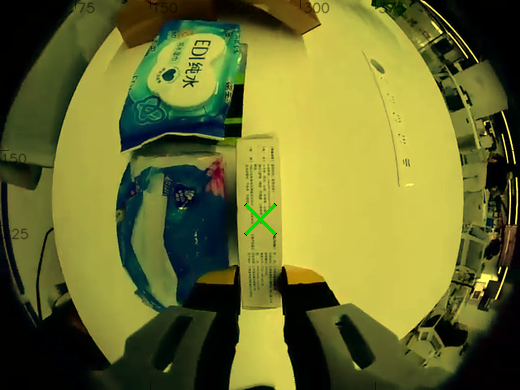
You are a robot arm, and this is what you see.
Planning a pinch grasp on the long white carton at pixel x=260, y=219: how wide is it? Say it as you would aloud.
Three centimetres
